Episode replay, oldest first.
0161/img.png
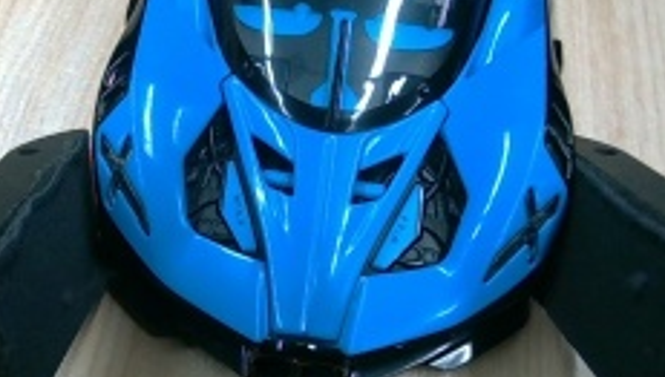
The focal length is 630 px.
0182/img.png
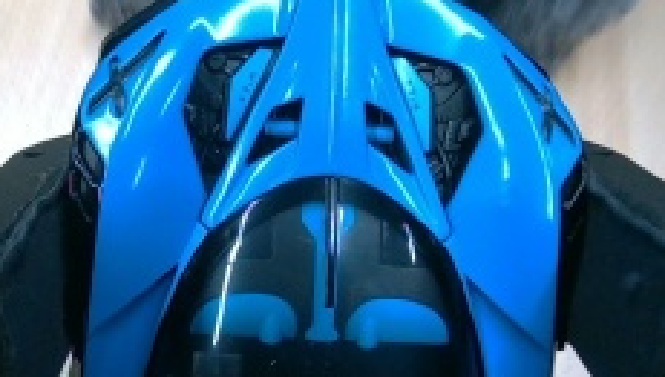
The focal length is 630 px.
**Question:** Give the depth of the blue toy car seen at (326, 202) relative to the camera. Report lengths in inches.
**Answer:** Somewhere near 2.9 in.

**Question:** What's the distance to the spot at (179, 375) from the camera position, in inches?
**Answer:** The camera is 2.8 in from the spot at (179, 375).

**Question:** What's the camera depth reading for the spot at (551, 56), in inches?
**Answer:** It's 8.0 in away.

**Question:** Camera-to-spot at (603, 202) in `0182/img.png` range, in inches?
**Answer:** Maybe 3.2 in.

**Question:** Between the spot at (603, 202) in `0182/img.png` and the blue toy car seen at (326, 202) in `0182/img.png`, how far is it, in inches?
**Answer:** That's roughly 1.4 in.

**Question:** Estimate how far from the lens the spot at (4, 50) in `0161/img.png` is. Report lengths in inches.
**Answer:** Somewhere near 4.6 in.

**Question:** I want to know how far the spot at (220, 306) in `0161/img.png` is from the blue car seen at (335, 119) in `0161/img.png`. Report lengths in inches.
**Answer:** That's roughly 1.1 in.

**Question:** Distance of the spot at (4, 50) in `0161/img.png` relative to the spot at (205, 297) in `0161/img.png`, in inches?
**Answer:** About 3.0 in apart.

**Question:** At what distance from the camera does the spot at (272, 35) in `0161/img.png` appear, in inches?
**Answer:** It's roughly 3.4 in from the lens.

